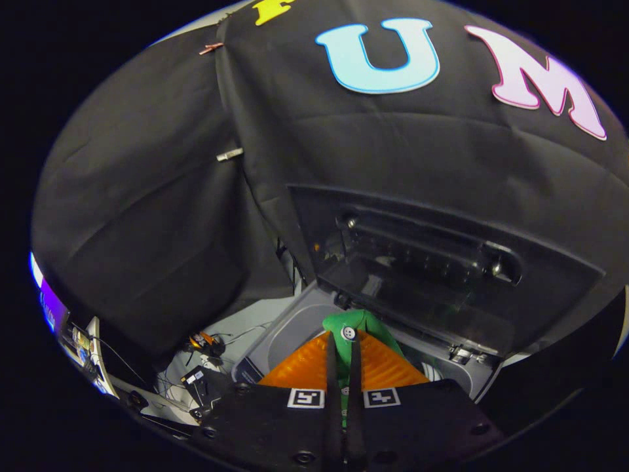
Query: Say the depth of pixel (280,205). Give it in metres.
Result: approx. 0.869 metres
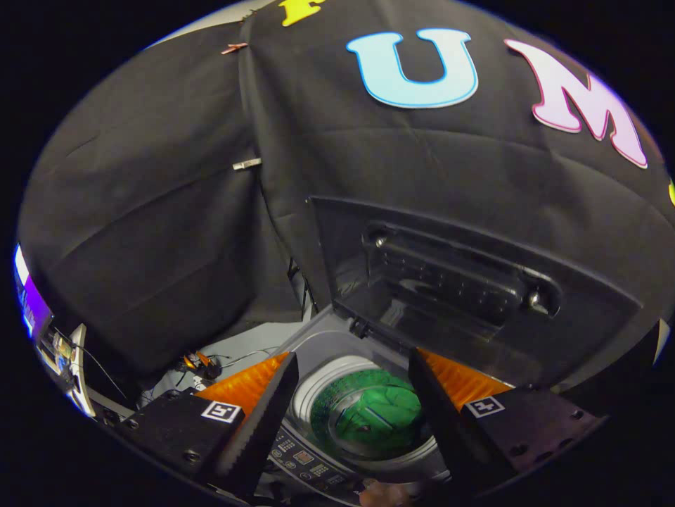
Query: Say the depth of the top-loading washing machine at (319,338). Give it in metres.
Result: approx. 0.332 metres
